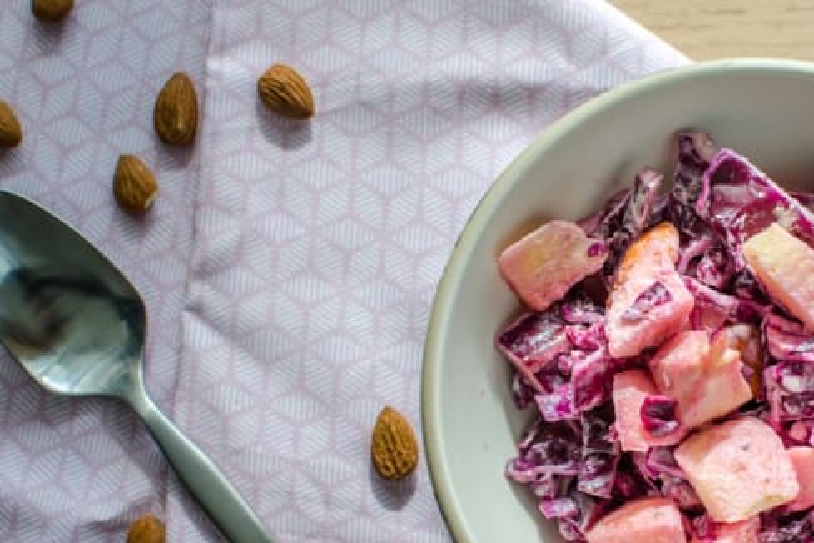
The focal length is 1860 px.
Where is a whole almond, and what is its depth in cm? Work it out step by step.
Position in the image: (177, 110)
Edge pixels: (175, 144), (180, 72)
Apparent size = √((180 − 175)² + (144 − 72)²) = 72 px
Actual size ≈ 2.2 cm
Depth = focal length × actual size ÷ apparent size = 1860 × 2.2 ÷ 72 = 56.8 cm
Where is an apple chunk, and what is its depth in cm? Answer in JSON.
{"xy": [804, 280], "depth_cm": 48.1}
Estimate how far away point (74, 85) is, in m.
0.587
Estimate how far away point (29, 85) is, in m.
0.588
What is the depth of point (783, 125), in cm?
50.5
